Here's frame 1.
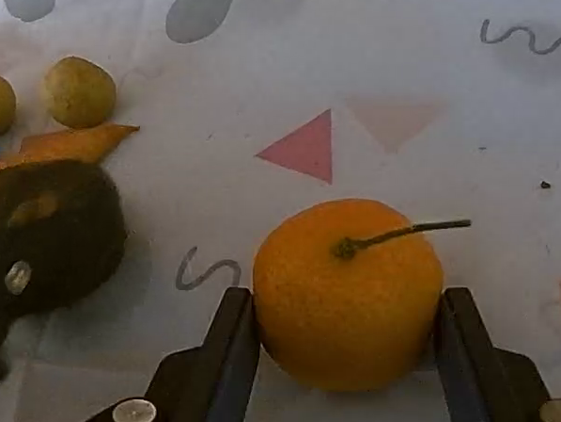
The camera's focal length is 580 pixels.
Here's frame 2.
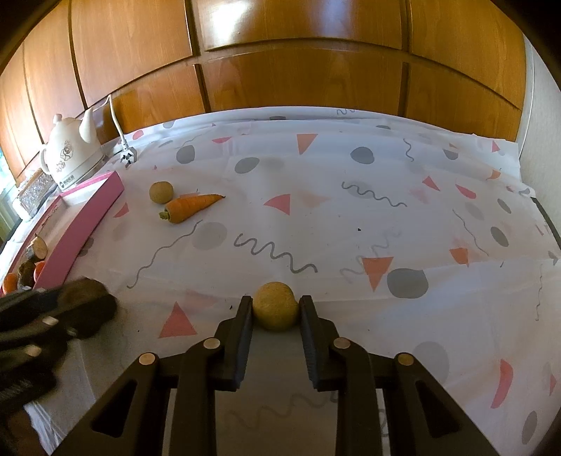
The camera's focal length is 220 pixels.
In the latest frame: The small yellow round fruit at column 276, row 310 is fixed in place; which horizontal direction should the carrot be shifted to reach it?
right
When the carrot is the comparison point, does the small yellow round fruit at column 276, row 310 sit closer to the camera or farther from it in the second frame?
closer
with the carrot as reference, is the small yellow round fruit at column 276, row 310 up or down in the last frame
down
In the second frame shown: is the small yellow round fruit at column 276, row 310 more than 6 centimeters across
no
